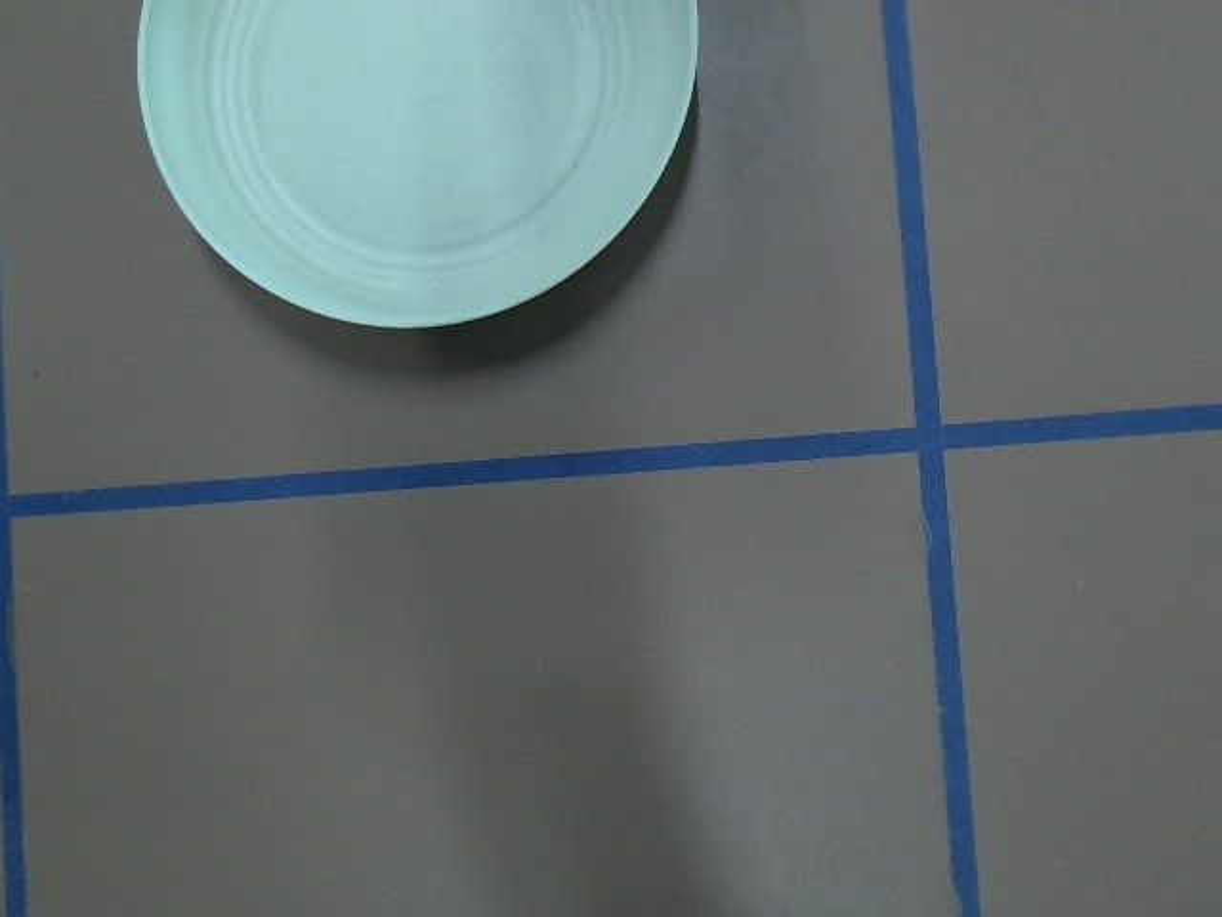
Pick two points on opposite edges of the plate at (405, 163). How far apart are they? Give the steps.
Physical size ≈ 20.9 cm
Edge pixels: (157, 163), (665, 163)
Size in pixels = 665 - 157 = 508 px
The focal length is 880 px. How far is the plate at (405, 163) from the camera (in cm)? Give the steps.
Depth = focal length * physical size / size in pixels = 880 * 20.9 / 508 = 36.2 cm
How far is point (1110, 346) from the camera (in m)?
0.361
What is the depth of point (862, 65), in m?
0.370
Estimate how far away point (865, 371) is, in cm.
36.8
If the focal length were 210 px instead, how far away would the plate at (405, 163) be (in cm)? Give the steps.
Depth = focal length * physical size / size in pixels = 210 * 20.9 / 508 = 8.6 cm
